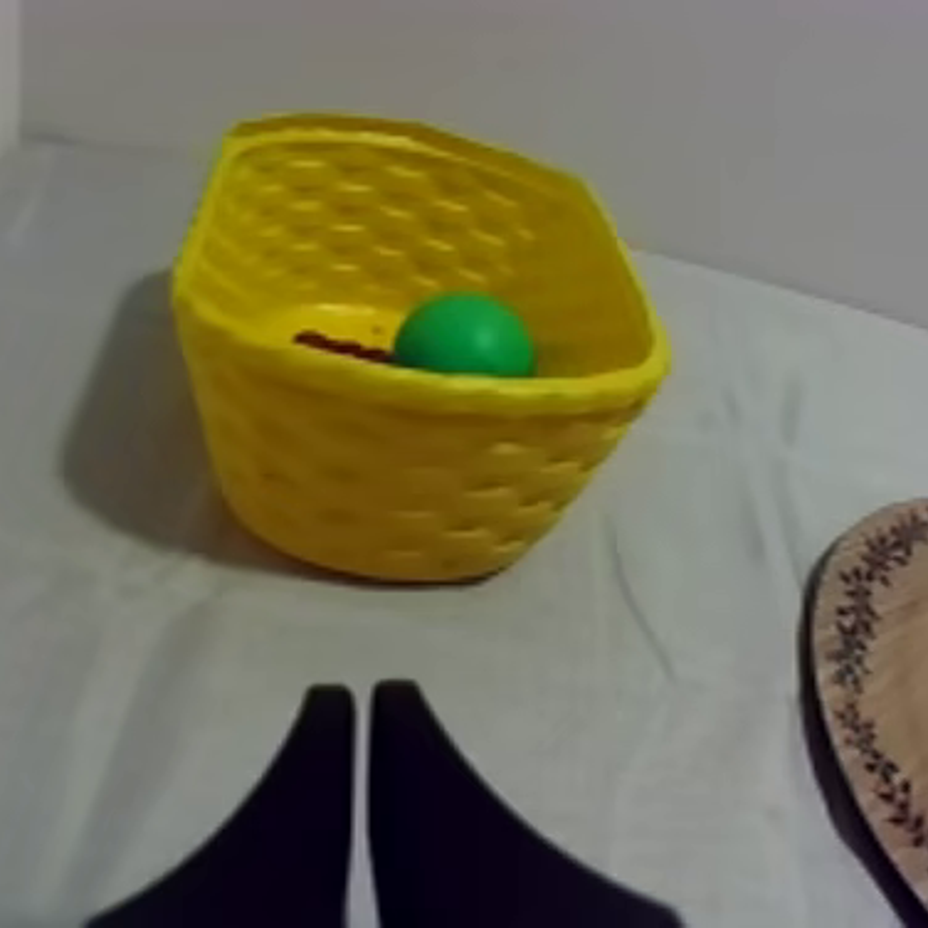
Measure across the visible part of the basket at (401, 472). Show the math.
True span ≈ 16.5 cm
Edge pixels: (176, 284), (625, 426)
Span in the image = sqrt((625 - 176)^2 + (426 - 284)^2) = 471 px
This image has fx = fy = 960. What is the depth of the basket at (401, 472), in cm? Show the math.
Distance = focal length * true span / span in the image = 960 * 16.5 / 471 = 33.6 cm
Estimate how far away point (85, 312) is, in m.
0.520
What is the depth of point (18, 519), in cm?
39.4
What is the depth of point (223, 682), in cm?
33.9
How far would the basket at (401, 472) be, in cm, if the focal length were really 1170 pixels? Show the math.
Distance = focal length * true span / span in the image = 1170 * 16.5 / 471 = 41.0 cm
